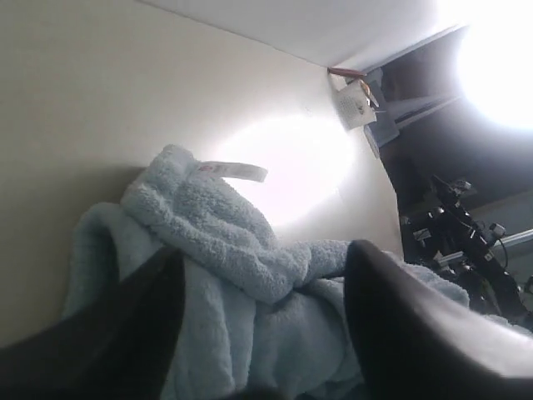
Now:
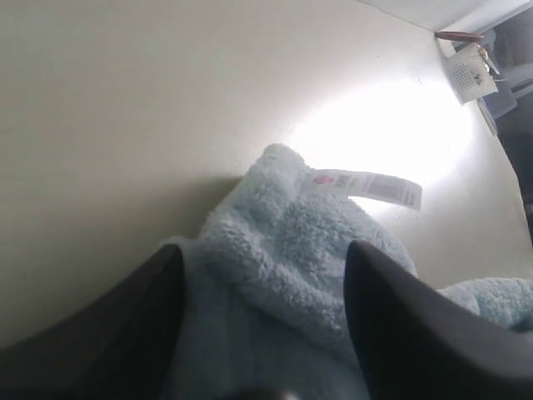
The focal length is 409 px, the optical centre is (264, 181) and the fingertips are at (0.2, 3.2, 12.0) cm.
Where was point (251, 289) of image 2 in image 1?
[160, 227]
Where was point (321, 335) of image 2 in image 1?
[203, 256]
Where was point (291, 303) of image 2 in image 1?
[185, 236]
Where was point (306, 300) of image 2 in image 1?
[194, 235]
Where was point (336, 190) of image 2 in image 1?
[214, 174]
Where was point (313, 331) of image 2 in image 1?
[198, 253]
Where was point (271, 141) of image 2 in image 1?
[170, 143]
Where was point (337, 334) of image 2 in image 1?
[213, 255]
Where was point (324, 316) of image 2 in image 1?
[205, 245]
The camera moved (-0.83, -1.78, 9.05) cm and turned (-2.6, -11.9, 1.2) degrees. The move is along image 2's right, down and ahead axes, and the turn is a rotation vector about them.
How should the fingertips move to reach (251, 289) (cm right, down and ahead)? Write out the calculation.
Same point in image 1: (160, 227)
Lens distortion: small
With the camera's turn undone = (160, 227) rotated by (2.6, 11.9, -1.2) degrees = (248, 208)
Disparity in y = 208 − 289 = -81 px
Pixels from centre = 208 − 181 = 27 px
Depth = (focal length × move down − pixels from centre × move ahead) ÷ disparity = (409 × (-1.78) − 27 × 9.05) ÷ (-81) = (-728.02 − 244.35) ÷ (-81) = -972.37 ÷ (-81) = 12.0 cm
Right of the camera = (x − centre x) × depth ÷ focal length = (251 − 264) × 12.0 ÷ 409 = -0.4 cm
Down from the camera = (y − centre y) × depth ÷ focal length = (289 − 181) × 12.0 ÷ 409 = 3.2 cm
Offset = (right, down, depth) − fingertips = (-0.4, 3.2, 12.0) − (0.2, 3.2, 12.0) = (-0.6, 0.0, 0.0) cm
Is that point where the fingertips would close? yes
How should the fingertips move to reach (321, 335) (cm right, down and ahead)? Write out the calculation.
Same point in image 1: (203, 256)
Lens distortion: small
With the camera's turn undone = (203, 256) rotated by (2.6, 11.9, -1.2) degrees = (290, 237)
Disparity in y = 237 − 335 = -98 px
Pixels from centre = 237 − 181 = 56 px
Depth = (focal length × move down − pixels from centre × move ahead) ÷ disparity = (409 × (-1.78) − 56 × 9.05) ÷ (-98) = (-728.02 − 506.8) ÷ (-98) = -1234.82 ÷ (-98) = 12.6 cm
Right of the camera = (x − centre x) × depth ÷ focal length = (321 − 264) × 12.6 ÷ 409 = 1.8 cm
Down from the camera = (y − centre y) × depth ÷ focal length = (335 − 181) × 12.6 ÷ 409 = 4.7 cm
Offset = (right, down, depth) − fingertips = (1.8, 4.7, 12.6) − (0.2, 3.2, 12.0) = (1.6, 1.5, 0.6) cm
Is that point where the fingertips would close? maybe
